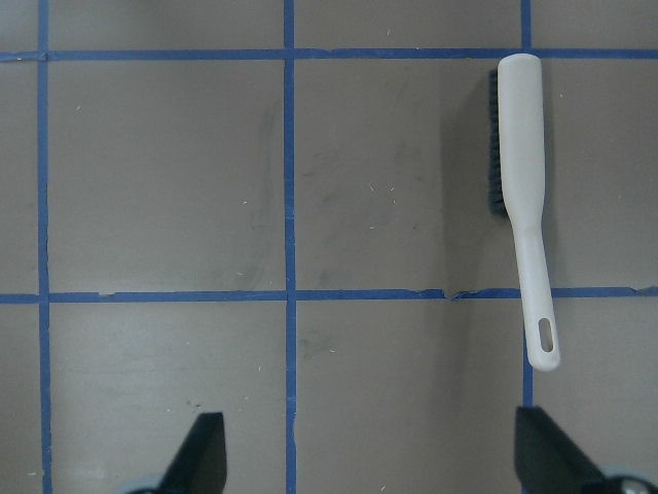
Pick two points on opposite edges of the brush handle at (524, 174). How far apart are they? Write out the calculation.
Physical size ≈ 26.8 cm
Edge pixels: (516, 55), (537, 368)
Apparent size = √((537 − 516)² + (368 − 55)²) = 314 px
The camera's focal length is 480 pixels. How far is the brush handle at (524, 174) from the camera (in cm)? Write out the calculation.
Depth = focal length × physical size / apparent size = 480 × 26.8 / 314 = 41.0 cm
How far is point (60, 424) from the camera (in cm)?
47.5
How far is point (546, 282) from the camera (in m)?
0.407
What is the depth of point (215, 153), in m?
0.470
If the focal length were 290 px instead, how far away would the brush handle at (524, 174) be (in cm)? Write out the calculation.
Depth = focal length × physical size / apparent size = 290 × 26.8 / 314 = 24.8 cm
